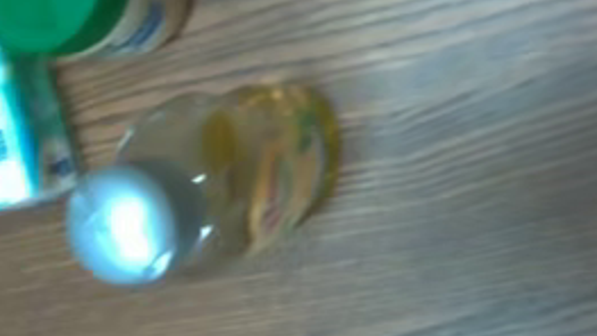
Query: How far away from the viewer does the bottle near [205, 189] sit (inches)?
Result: Looking through the camera, the bottle near [205, 189] is about 8.0in away.
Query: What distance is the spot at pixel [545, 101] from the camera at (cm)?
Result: Relative to the camera, the spot at pixel [545, 101] sits at a depth of 30.7cm.
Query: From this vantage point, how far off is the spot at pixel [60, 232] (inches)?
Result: The camera sees the spot at pixel [60, 232] at a depth of 14.8in.
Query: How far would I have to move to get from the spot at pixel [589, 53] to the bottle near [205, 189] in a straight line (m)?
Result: The spot at pixel [589, 53] and the bottle near [205, 189] sit about 0.178m from each other.
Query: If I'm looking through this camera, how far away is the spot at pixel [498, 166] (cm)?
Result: Measured from the camera, the spot at pixel [498, 166] is 31.5cm away.
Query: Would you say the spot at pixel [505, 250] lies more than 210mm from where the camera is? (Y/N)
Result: Y
